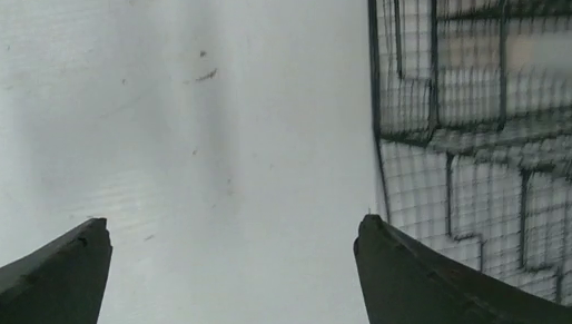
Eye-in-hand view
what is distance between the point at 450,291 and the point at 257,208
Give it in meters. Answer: About 0.298 meters.
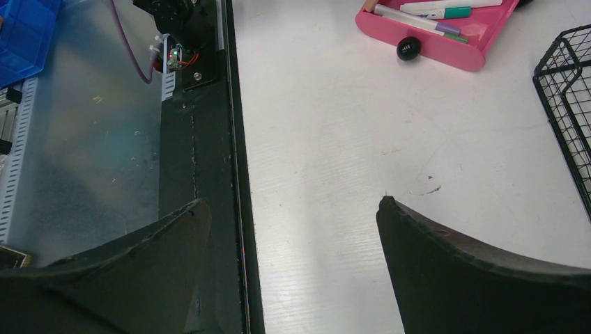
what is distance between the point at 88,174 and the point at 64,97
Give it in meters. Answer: About 0.212 meters.
